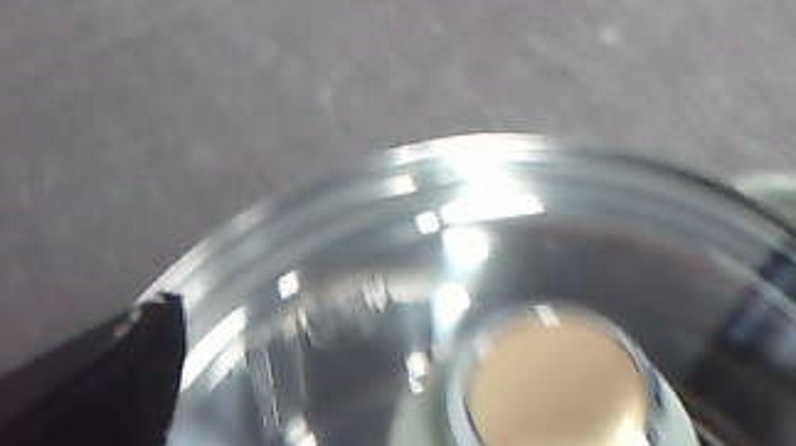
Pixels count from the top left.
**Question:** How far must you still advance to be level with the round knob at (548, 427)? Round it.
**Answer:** 0.08 meters

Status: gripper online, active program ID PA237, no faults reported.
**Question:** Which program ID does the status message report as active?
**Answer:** The active program ID is PA237.

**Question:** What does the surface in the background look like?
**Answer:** It is a plain, dull grey surface with a slightly mottled look.

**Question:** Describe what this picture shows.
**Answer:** A blurry close-up shows a shiny, round, lid-like object with a tan-topped round knob, against a grey surface, with a dark shape at the lower left edge.

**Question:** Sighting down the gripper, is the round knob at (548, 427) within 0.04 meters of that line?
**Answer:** no

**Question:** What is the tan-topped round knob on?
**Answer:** The knob is on the shiny, round, lid-like object.

